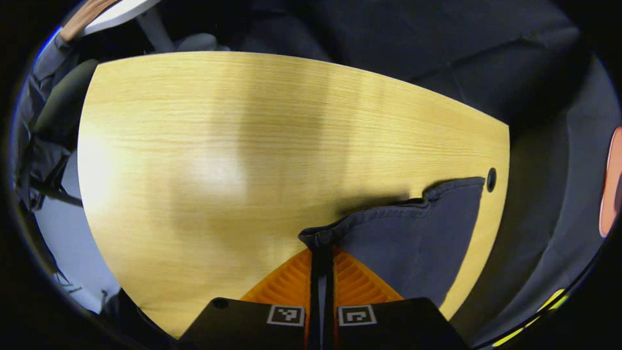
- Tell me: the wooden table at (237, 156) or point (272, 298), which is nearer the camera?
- point (272, 298)
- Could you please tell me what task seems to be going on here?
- Handling a dark cloth
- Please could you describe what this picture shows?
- A gripper with orange fingers and printed square markers is at a piece of dark fabric lying on a light wooden tabletop, seen through a wide-angle lens.
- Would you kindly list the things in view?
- Wooden table, dark cloth, orange gripper fingers, square printed markers, dark fabric surroundings
